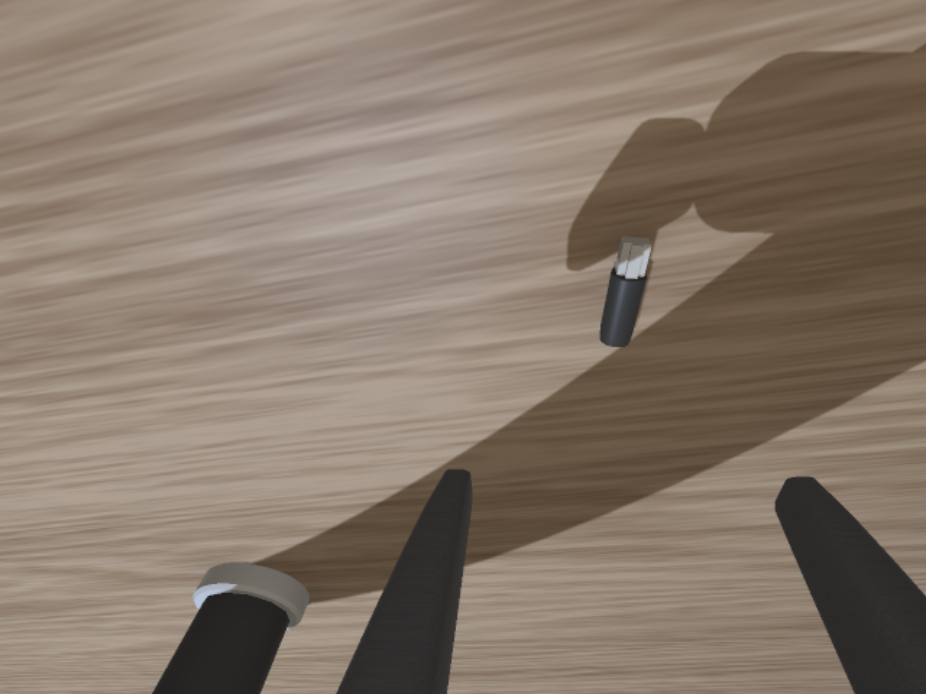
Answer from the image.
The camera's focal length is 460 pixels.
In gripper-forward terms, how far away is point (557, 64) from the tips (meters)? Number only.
0.097
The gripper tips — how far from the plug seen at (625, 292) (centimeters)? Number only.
8.8
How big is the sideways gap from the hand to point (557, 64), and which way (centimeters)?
left: 2.2
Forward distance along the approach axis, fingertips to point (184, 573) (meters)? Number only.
0.114
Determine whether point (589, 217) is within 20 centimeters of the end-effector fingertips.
Yes.
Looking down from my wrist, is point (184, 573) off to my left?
Yes.
